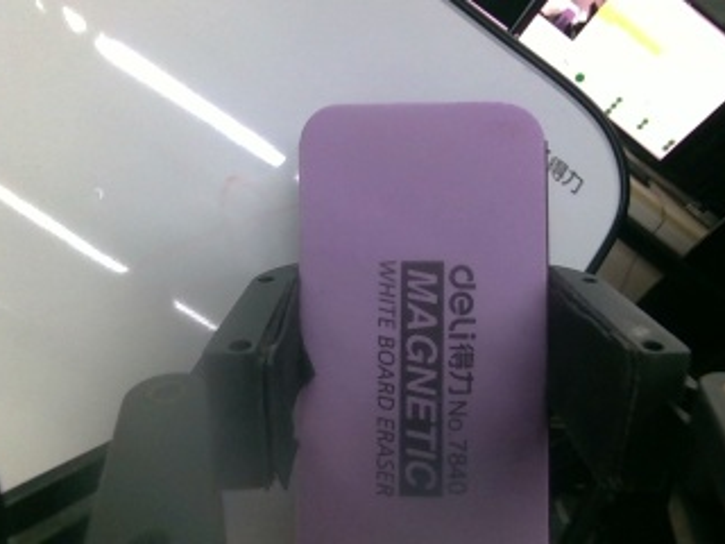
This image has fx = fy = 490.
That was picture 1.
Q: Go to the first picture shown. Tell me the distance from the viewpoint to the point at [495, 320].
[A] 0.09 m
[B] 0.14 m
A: [A] 0.09 m
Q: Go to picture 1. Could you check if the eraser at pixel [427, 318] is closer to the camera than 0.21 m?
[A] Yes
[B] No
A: [A] Yes
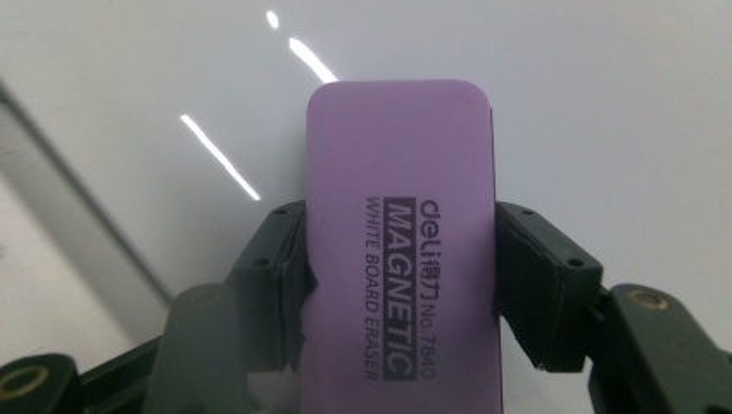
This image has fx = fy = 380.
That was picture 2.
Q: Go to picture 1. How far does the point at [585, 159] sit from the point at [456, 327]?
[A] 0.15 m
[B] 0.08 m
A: [B] 0.08 m
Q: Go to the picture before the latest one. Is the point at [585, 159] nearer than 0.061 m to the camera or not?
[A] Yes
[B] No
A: [B] No
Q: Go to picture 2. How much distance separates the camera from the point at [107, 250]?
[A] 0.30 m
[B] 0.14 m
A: [B] 0.14 m
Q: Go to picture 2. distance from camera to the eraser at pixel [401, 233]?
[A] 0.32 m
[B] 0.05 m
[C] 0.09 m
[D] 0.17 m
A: [C] 0.09 m
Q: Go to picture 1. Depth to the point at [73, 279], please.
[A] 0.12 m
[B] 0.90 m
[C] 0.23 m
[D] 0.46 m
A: [A] 0.12 m
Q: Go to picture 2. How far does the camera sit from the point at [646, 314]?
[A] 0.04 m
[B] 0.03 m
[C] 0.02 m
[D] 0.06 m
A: [D] 0.06 m
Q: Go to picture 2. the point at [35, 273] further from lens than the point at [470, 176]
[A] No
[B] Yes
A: [B] Yes
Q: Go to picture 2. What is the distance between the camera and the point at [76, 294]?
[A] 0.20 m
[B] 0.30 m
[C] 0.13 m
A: [C] 0.13 m
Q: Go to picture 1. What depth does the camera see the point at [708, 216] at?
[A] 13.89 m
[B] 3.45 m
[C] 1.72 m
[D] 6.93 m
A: [C] 1.72 m
